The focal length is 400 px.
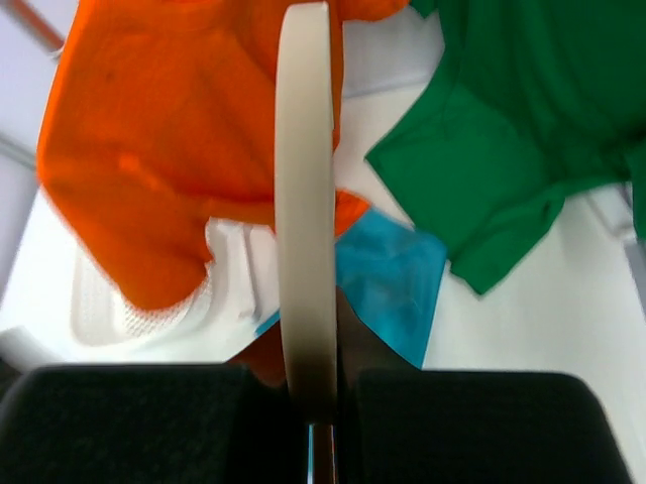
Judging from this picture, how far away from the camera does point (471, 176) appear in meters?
0.58

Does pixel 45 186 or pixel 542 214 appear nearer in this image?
pixel 45 186

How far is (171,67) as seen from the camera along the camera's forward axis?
28.8cm

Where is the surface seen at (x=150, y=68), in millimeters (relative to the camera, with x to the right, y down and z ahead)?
(-123, -123, 273)

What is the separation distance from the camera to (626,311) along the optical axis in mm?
472

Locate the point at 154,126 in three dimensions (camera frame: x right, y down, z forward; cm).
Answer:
(-12.8, -8.7, 29.0)

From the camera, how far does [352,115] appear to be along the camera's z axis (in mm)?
696

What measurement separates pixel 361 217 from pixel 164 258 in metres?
0.35

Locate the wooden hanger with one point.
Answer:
[306, 202]

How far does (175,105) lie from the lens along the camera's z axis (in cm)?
30.0

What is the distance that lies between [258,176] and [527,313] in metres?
0.38

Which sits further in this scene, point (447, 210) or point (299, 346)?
point (447, 210)

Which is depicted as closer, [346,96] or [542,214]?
[542,214]

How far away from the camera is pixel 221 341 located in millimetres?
613

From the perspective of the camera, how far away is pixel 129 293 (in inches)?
12.76

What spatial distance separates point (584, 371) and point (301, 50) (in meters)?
0.53

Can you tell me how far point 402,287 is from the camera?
550 mm

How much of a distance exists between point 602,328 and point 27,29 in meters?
0.66
